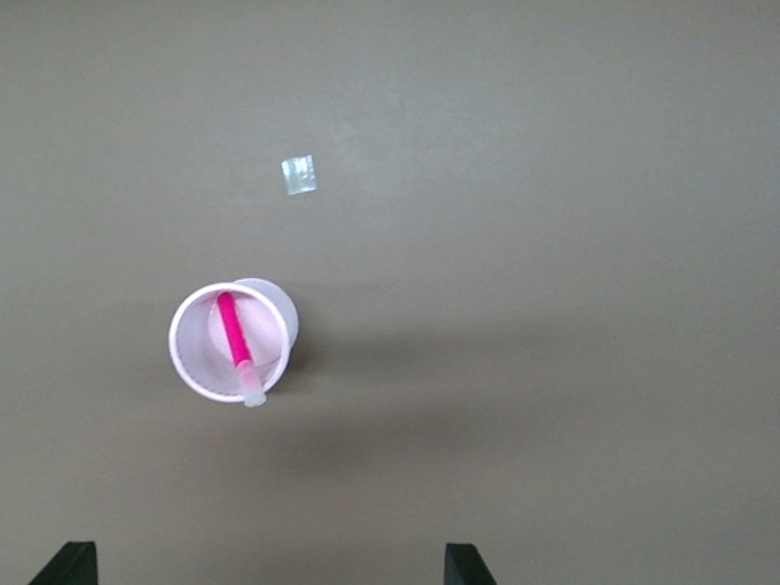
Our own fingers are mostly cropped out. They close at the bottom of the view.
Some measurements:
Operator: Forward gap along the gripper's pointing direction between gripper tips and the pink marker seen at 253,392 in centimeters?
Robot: 27.1
